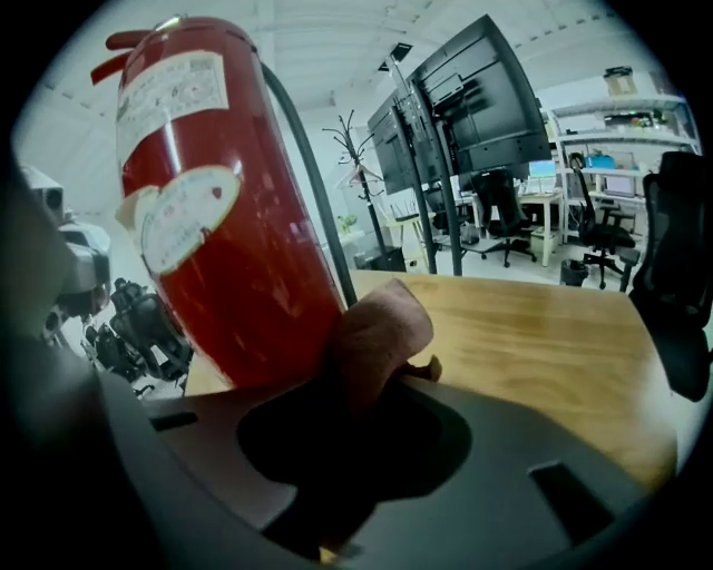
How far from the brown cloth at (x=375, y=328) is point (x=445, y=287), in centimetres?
29.0 cm
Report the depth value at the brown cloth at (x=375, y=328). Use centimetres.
8.9 cm
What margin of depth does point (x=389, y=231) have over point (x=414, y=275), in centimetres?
163.2 cm
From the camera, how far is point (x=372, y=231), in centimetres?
194.7 cm
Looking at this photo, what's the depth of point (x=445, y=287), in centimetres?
32.1 cm
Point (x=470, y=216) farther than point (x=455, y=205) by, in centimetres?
171.3 cm
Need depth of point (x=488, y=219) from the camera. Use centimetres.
151.9 cm
